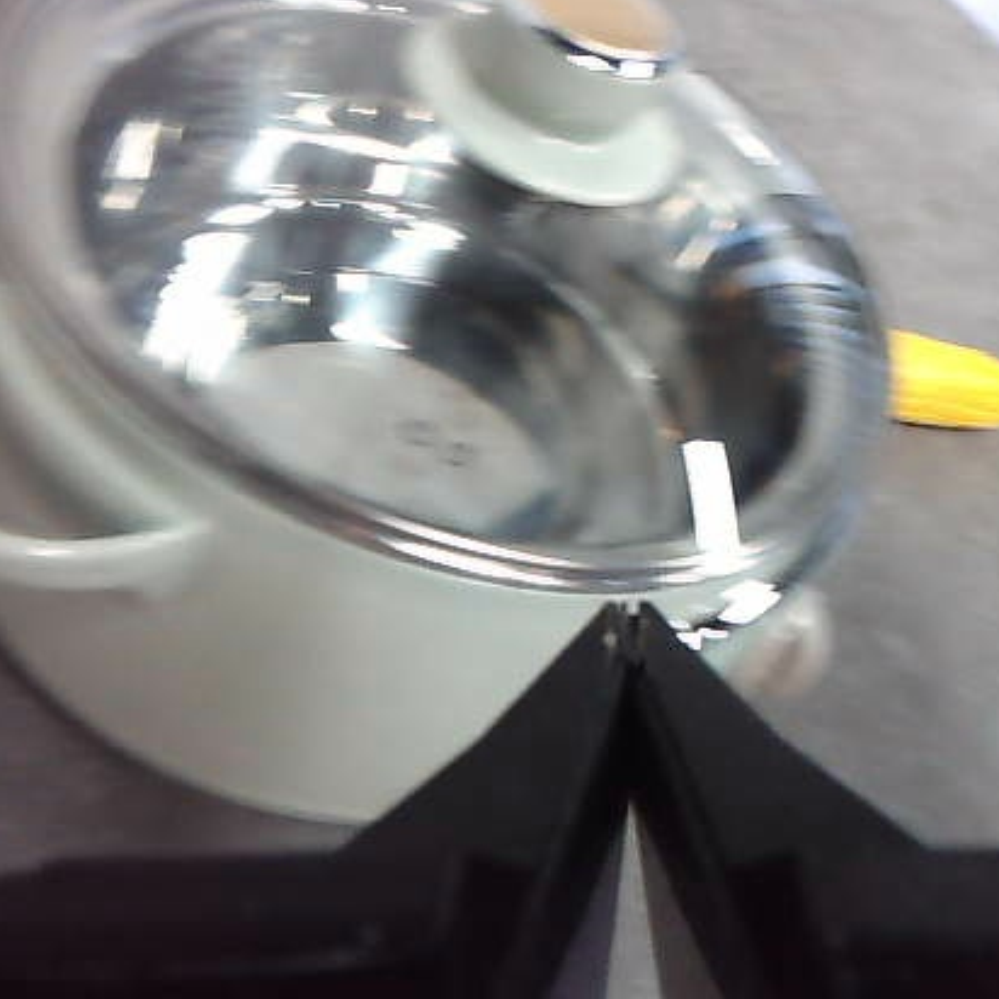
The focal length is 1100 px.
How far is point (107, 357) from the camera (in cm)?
20.4
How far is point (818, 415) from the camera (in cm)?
30.4
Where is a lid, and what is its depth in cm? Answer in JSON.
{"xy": [413, 248], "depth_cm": 38.2}
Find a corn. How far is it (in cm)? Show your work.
Pixel: (956, 381)
Edge pixels: (961, 427), (969, 348)
Span in pixels = √((969 − 961)² + (427 − 348)²) = 79 px
Physical span ≈ 4.0 cm
Distance = focal length × physical span / span in pixels = 1100 × 4.0 / 79 = 55.7 cm
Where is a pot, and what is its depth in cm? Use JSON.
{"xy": [246, 663], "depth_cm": 23.3}
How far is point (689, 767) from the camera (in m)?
0.090
